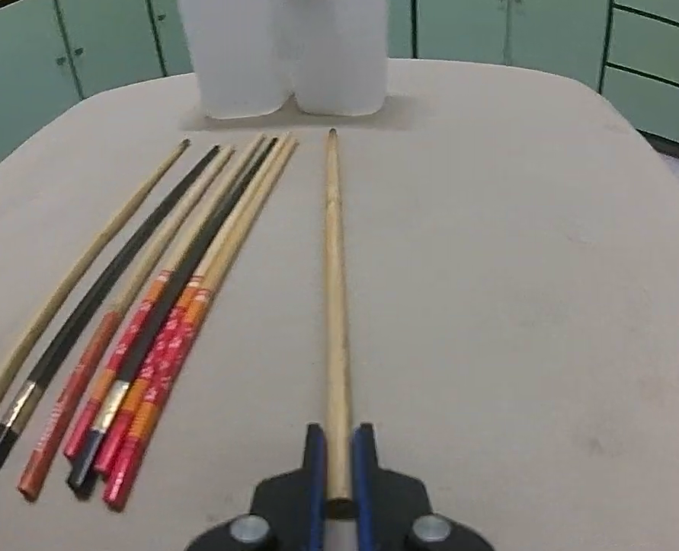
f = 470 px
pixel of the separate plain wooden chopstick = (333, 270)
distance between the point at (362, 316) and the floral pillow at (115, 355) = No floral pillow in this image.
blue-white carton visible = No.
